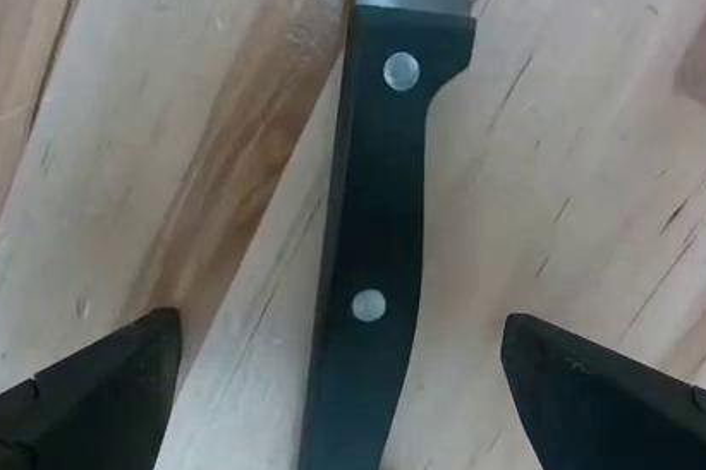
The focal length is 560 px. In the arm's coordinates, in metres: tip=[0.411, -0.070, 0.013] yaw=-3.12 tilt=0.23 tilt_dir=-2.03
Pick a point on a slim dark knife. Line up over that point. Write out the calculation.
Slim dark knife: at (411, 23)
Where the gripper would land: (342, 345)
Offset right in the image ≈ 0.007 m
Offset up in the image ≈ 0.056 m
Image right, in the arm's axes = (cos(yaw), sin(yaw)) = (cos(-3.12), sin(-3.12)) = (-1.000, -0.022)
Image up, in the arm's axes = (-sin(yaw), cos(yaw)) = (0.022, -1.000)
Move = offset right · image right + offset up · image up = 0.007 · (-1.000, -0.022) + 0.056 · (0.022, -1.000) = (-0.006, -0.056) m
Target = tip + move = (0.411, -0.070) + (-0.006, -0.056) = (0.405, -0.126) m
Length of the move = √((-0.006)² + (-0.056)²) = 0.056 m
Lined up before the move (within 0.02 m)? 0.056 ≥ 0.02, so no
